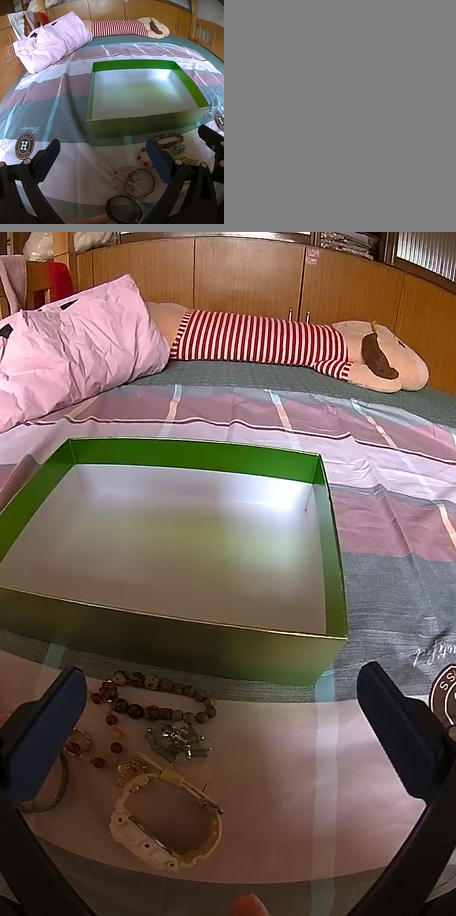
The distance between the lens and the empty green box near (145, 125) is nineteen centimetres.
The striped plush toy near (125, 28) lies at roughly seventy-three centimetres from the camera.
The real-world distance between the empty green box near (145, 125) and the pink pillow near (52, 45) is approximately sixty centimetres.
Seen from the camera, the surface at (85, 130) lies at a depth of twenty-three centimetres.
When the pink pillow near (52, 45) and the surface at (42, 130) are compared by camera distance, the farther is the pink pillow near (52, 45).
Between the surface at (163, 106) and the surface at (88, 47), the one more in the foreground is the surface at (163, 106).
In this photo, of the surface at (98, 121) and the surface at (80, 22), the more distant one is the surface at (80, 22).
